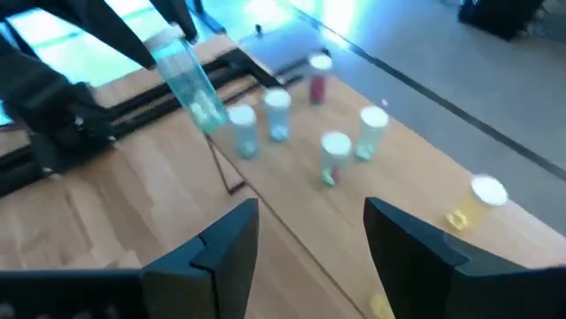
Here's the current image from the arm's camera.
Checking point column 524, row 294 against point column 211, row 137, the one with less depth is point column 524, row 294.
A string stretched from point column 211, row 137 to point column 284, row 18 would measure 2.41 metres.
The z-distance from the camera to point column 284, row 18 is 2.44 metres.
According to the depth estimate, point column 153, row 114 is 0.56 metres from the camera.
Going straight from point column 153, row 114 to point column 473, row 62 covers 2.30 metres.
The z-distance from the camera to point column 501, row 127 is 1.70 metres.
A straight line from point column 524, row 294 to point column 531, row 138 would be 2.12 metres long.
